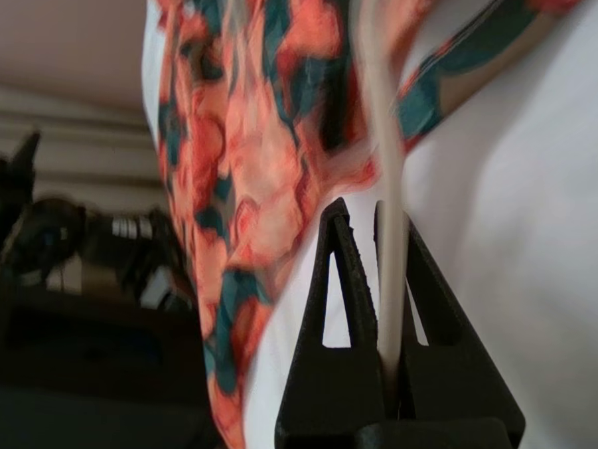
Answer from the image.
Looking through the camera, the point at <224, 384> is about 290 mm away.
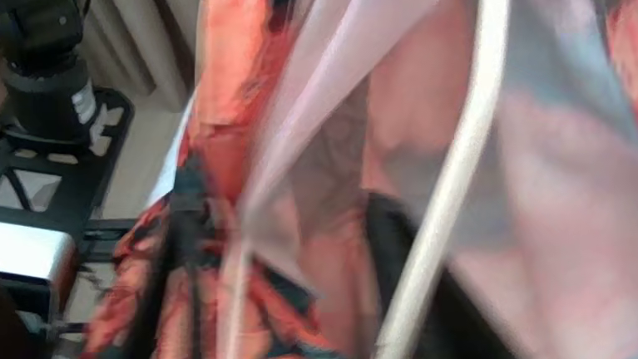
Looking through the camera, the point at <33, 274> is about 453 mm away.
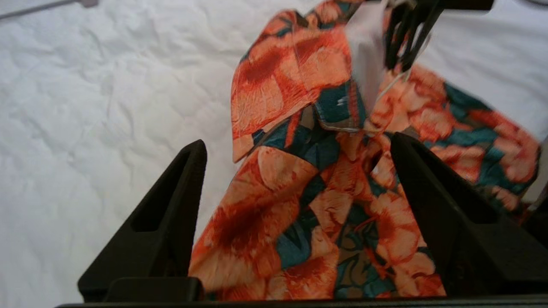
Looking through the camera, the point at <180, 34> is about 531 mm away.
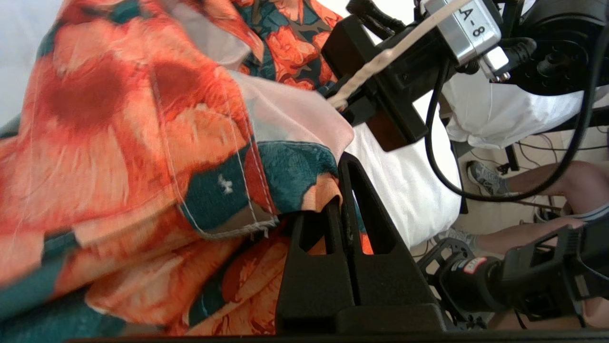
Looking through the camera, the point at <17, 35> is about 280 mm away.
